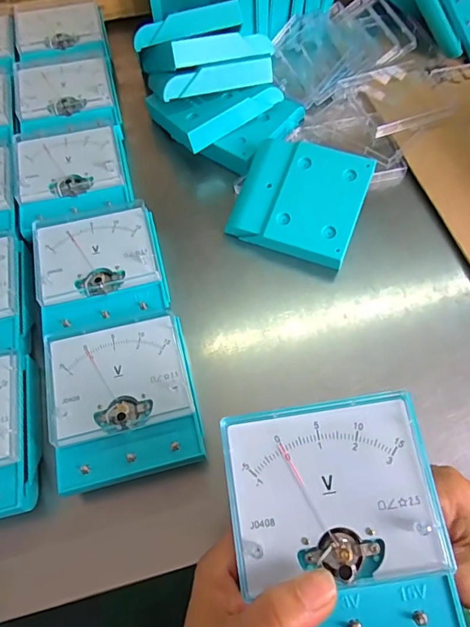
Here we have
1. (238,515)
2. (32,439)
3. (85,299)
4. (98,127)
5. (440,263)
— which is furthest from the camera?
(98,127)

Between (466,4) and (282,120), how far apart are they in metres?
0.27

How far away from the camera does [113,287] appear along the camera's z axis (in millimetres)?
372

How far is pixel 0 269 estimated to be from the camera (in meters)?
0.38

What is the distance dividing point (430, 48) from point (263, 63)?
22.3cm

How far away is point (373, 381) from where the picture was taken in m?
0.35

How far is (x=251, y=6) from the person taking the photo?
505 millimetres

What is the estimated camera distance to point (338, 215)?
402 mm

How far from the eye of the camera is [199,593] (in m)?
0.22

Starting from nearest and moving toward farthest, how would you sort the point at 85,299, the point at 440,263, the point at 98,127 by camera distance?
the point at 85,299, the point at 440,263, the point at 98,127

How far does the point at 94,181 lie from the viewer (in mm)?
428

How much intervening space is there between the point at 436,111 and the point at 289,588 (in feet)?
1.56

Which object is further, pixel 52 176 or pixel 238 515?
pixel 52 176

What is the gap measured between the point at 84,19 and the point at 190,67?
0.636ft

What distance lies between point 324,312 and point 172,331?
13.2 centimetres

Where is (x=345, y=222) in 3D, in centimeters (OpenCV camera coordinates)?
(9.8, -8.0, 39.9)

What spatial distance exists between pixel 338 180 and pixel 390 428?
25.5 centimetres

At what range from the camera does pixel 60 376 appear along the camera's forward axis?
331mm

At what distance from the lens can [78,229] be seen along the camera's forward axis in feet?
1.30

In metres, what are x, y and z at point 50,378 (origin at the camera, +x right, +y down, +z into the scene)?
(-0.133, 0.047, 0.331)

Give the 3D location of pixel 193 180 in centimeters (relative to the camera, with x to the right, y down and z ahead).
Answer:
(-4.4, -14.2, 48.7)

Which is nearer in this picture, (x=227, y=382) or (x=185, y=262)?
(x=227, y=382)

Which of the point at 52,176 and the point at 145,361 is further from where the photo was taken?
the point at 52,176
